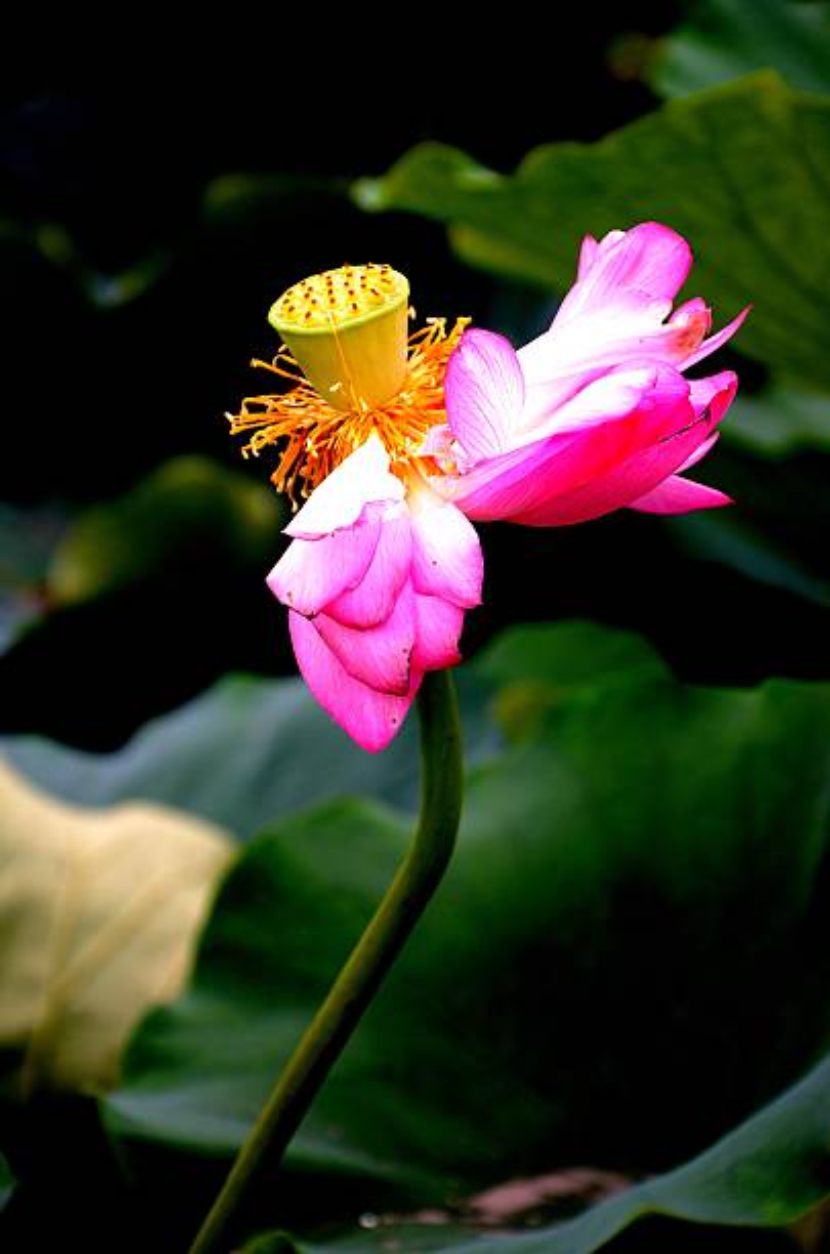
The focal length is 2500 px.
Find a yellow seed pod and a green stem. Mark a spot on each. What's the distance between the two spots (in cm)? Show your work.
Yellow seed pod: at (347, 332), depth: about 71.7 cm
Green stem: at (363, 957), depth: about 69.3 cm
Difference in the image plane: about 17.6 cm
Depth difference = 71.7 - 69.3 = 2.4 cm
Distance = sqrt(difference in the image plane^2 + depth difference^2) = sqrt(17.6^2 + 2.4^2) = 17.8 cm
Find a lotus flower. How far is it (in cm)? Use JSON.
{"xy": [466, 453], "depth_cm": 68.7}
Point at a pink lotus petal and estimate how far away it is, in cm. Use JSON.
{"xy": [581, 447], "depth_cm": 66.0}
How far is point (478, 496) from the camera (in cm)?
67.6
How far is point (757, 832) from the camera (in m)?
1.019
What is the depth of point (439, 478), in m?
0.698
